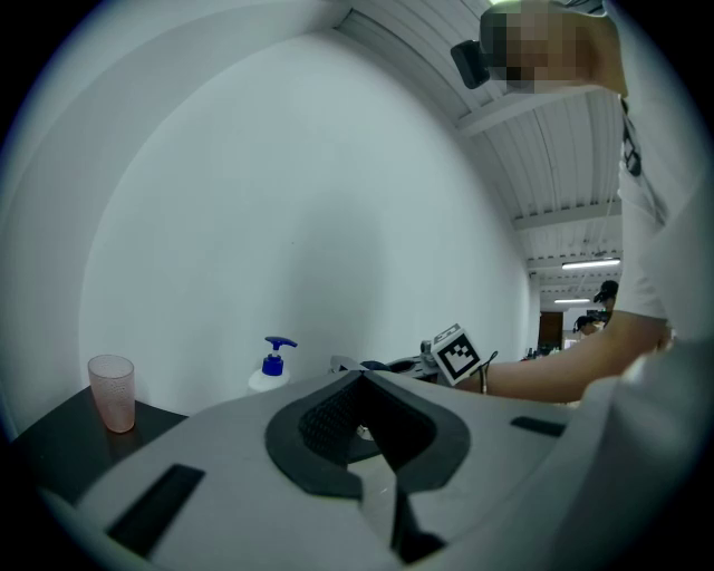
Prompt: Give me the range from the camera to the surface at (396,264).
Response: 19.0in

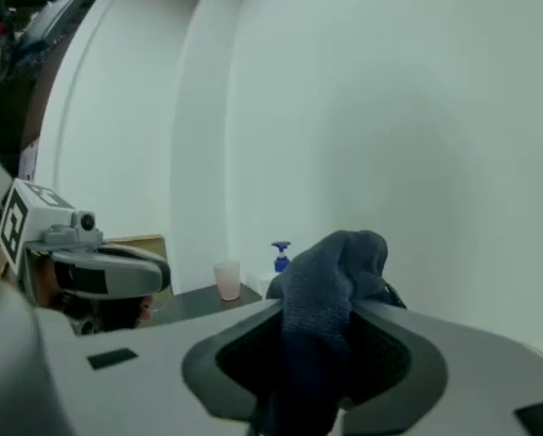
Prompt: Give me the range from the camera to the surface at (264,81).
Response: 19.1in

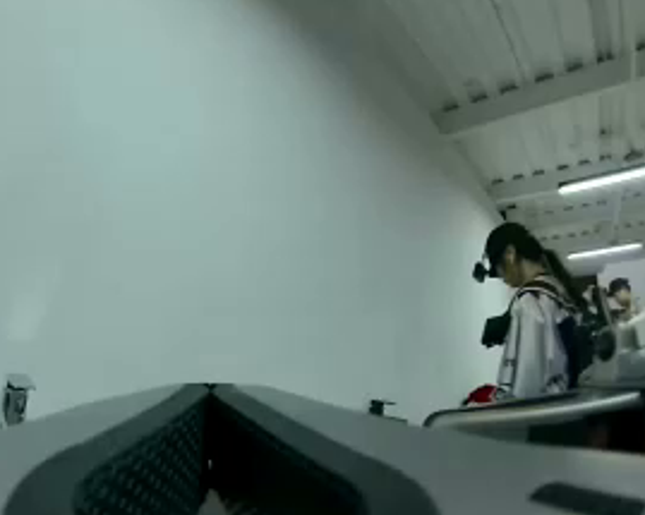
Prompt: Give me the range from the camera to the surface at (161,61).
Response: 32.0in

